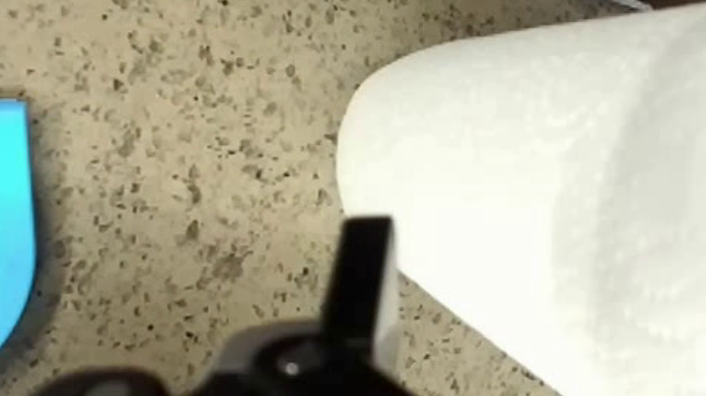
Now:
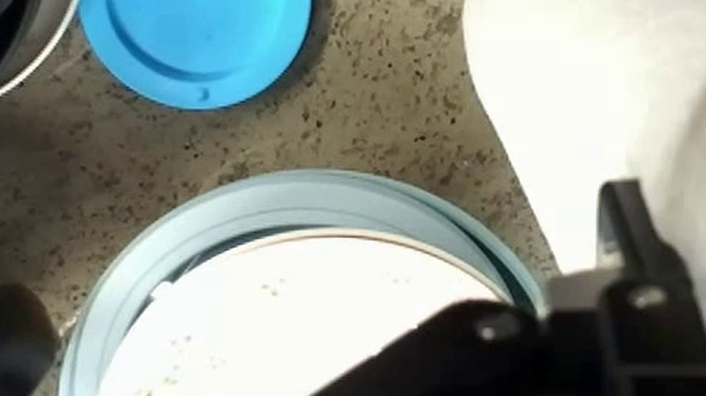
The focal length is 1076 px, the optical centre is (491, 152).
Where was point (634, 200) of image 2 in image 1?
moved
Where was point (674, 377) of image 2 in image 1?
on the gripper
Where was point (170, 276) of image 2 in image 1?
out of view
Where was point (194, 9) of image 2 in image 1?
out of view
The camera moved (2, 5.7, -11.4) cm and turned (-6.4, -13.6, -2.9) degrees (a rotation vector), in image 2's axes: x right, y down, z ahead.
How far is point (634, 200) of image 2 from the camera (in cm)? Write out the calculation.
Match in image 1: it moved, so can't triangulate
Estimated depth: about 16.0 cm
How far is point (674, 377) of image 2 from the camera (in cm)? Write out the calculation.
Match in image 1: it moves with the camera, so can't triangulate
Estimated depth: about 10.4 cm
